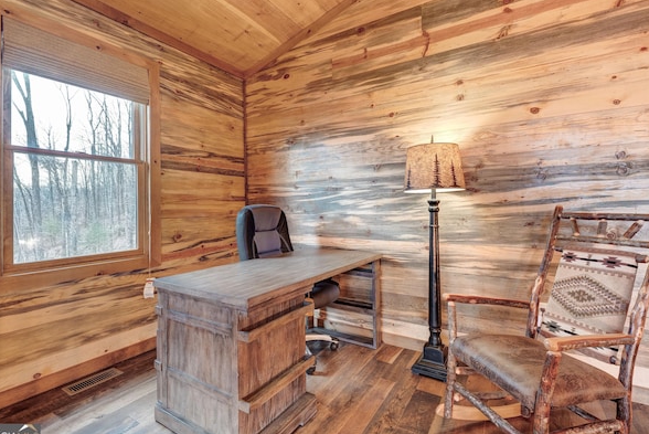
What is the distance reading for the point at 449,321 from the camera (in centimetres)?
173

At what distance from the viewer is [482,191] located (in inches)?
86.5

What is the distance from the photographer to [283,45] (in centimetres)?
294

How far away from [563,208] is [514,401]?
118 cm

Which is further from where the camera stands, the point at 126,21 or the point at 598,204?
the point at 126,21

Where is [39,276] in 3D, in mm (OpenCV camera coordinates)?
(-1740, 362, 1905)

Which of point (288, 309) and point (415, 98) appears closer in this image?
point (288, 309)

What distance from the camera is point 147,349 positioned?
249cm

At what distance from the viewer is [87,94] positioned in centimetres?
214

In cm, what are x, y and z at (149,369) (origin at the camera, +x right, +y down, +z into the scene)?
(-123, 107, 221)

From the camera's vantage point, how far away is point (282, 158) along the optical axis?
304 cm

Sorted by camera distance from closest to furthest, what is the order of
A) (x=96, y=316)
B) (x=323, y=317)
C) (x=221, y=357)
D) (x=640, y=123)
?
(x=221, y=357) < (x=640, y=123) < (x=96, y=316) < (x=323, y=317)

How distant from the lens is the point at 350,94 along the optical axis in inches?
105

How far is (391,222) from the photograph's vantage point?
2524 mm

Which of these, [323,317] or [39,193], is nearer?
[39,193]

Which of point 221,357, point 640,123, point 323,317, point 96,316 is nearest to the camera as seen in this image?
point 221,357

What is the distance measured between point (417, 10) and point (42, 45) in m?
2.54

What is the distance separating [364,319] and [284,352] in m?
1.23

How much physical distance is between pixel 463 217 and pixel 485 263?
354mm

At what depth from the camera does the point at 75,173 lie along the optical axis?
82.5 inches

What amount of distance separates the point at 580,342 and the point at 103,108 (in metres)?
3.04

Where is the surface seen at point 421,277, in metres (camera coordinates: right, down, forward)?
(0.75, 0.47, 2.42)

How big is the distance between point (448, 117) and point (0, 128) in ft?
9.19
